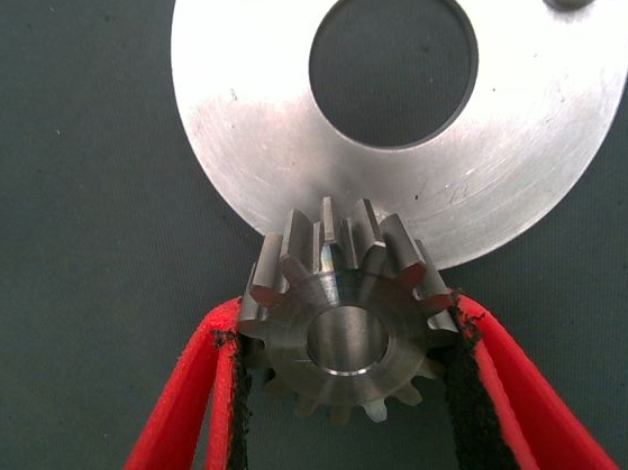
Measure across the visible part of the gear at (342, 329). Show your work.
Real span ≈ 4.5 cm
Opposite edges: (309, 413), (389, 215)
Span in pixels = √((389 - 309)² + (413 - 215)²) = 214 px
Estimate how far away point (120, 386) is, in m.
0.18
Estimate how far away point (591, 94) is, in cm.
12.7
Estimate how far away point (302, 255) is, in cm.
8.1
